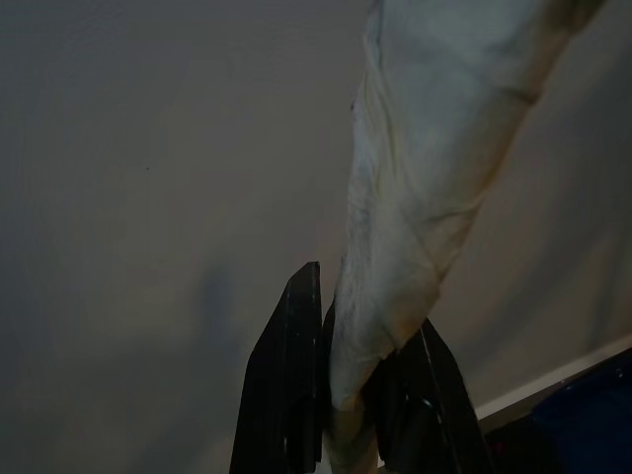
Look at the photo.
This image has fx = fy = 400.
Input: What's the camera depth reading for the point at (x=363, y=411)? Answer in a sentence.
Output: The distance from the camera to the point at (x=363, y=411) comes out to 0.077 m.
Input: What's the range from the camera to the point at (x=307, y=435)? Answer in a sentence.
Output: Along the camera's viewing axis, the point at (x=307, y=435) is 0.067 m out.
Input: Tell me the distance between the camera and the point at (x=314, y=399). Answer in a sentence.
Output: The point at (x=314, y=399) lies at roughly 0.066 m from the camera.
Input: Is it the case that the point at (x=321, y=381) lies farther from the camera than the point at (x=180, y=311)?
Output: Nope.
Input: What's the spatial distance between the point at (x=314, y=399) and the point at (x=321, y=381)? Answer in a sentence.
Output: Measured in 3D, the distance from the point at (x=314, y=399) to the point at (x=321, y=381) is 0.005 m.
